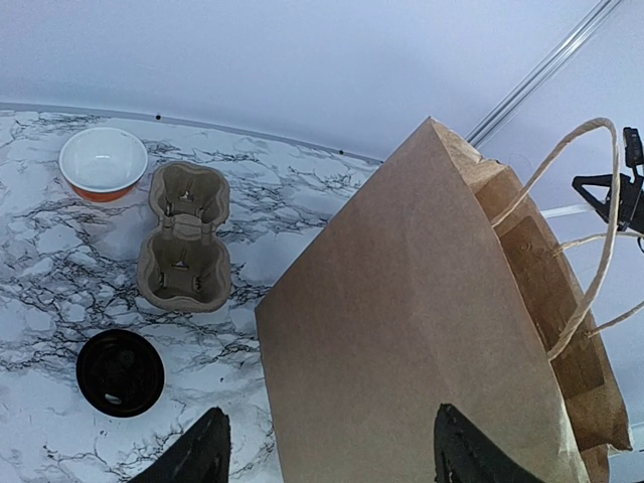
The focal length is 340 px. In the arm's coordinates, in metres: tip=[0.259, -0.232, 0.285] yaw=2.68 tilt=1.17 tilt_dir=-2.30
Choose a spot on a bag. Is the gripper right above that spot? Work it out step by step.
Bag: pixel (398, 317)
Spot straight below the gripper: (187, 450)
Offset right in the picture: about 0.078 m
Offset up in the picture: about 0.077 m
Picture right, in the arm's axes = (cos(yaw), sin(yaw)) = (cos(2.68), sin(2.68)) = (-0.895, 0.445)
Picture up, in the arm's axes = (-sin(yaw), cos(yaw)) = (-0.445, -0.895)
Move = offset right * picture right + offset up * picture up = 0.078 * (-0.895, 0.445) + 0.077 * (-0.445, -0.895) = (-0.104, -0.034) m
Target = tip + move = (0.259, -0.232) + (-0.104, -0.034) = (0.155, -0.266) m
Distance to move = sqrt((-0.104)^2 + (-0.034)^2) = 0.109 m
Lined up (within 0.02 m)? 0.109 >= 0.02, so no
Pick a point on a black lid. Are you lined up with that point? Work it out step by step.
Black lid: pixel (119, 366)
Spot straight below the gripper: (187, 450)
Offset right in the picture: about -0.084 m
Offset up in the picture: about 0.069 m
Picture right, in the arm's axes = (cos(yaw), sin(yaw)) = (cos(2.68), sin(2.68)) = (-0.895, 0.445)
Picture up, in the arm's axes = (-sin(yaw), cos(yaw)) = (-0.445, -0.895)
Move = offset right * picture right + offset up * picture up = -0.084 * (-0.895, 0.445) + 0.069 * (-0.445, -0.895) = (0.044, -0.099) m
Target = tip + move = (0.259, -0.232) + (0.044, -0.099) = (0.303, -0.331) m
Distance to move = sqrt(0.044^2 + (-0.099)^2) = 0.108 m
Lined up (within 0.02 m)? 0.108 >= 0.02, so no
